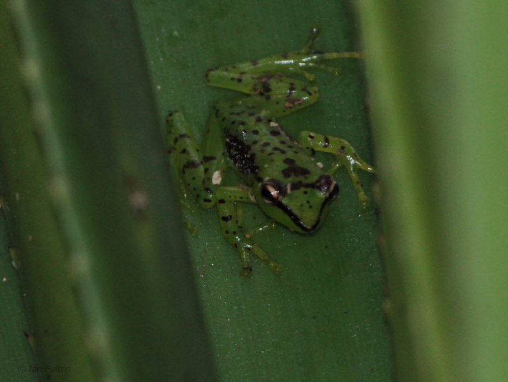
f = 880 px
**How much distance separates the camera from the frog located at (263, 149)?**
~0.113 meters

